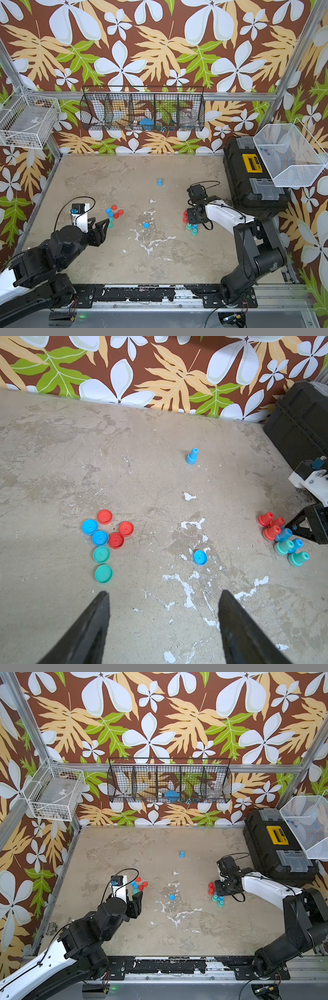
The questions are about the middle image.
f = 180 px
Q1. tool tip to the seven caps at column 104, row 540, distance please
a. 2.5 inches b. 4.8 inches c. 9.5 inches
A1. c.

